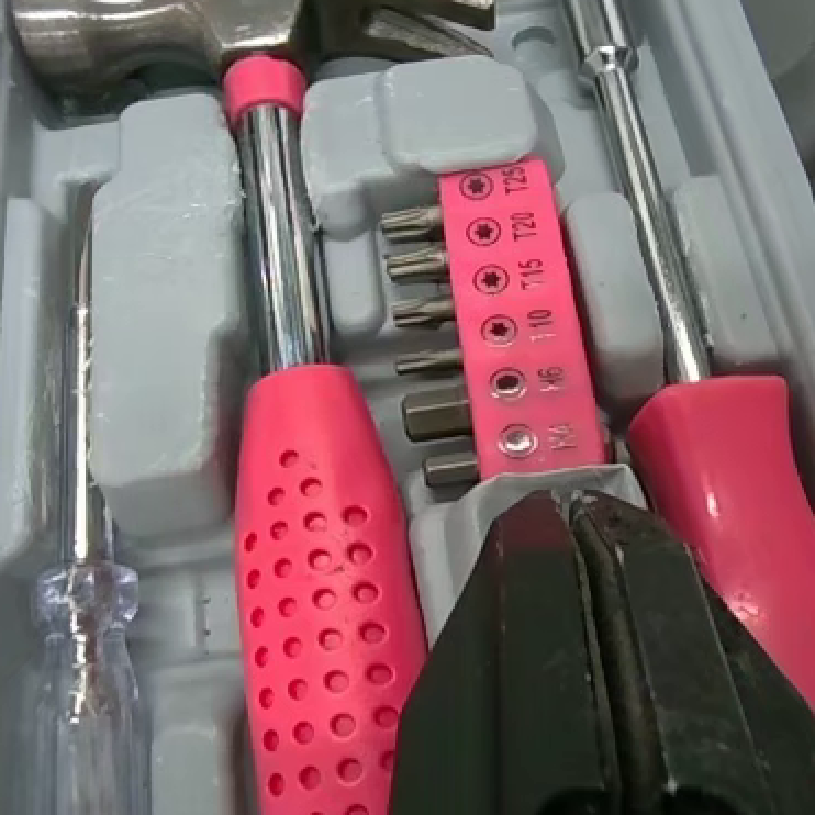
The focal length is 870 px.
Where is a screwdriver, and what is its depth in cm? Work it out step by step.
Pixel: (712, 442)
Opposite edges: (642, 471), (788, 422)
Span in the image = √((788 − 642)² + (471 − 422)²) = 154 px
Actual span ≈ 1.8 cm
Distance from the camera = focal length × actual span ÷ span in the image = 870 × 1.8 ÷ 154 = 10.2 cm
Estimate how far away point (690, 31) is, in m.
0.124
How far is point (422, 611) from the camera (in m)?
0.099
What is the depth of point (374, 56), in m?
0.139
